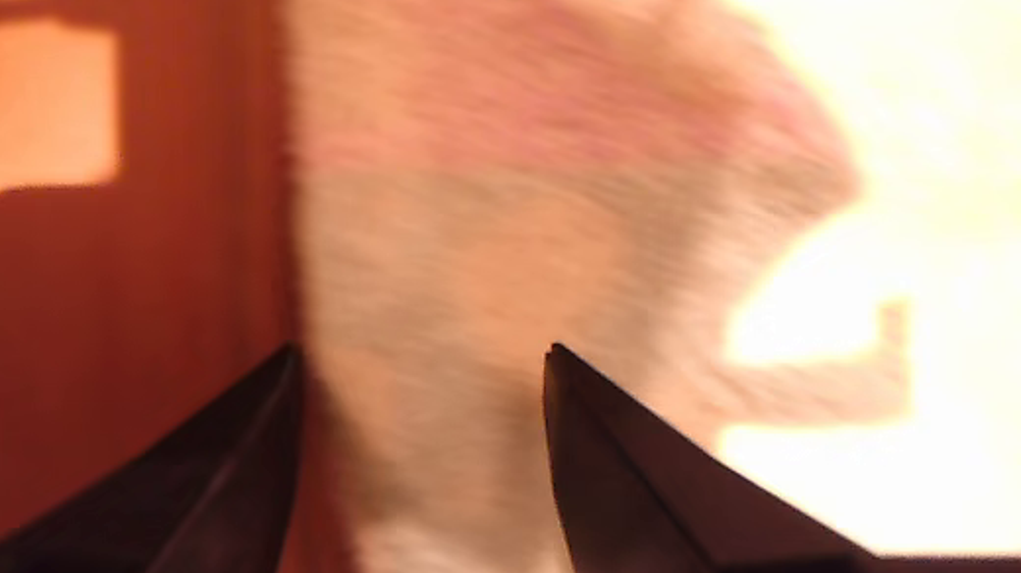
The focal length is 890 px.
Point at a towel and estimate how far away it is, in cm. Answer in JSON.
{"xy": [554, 104], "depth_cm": 14.5}
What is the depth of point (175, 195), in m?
0.140
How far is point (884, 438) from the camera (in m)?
0.150
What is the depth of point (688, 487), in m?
0.089
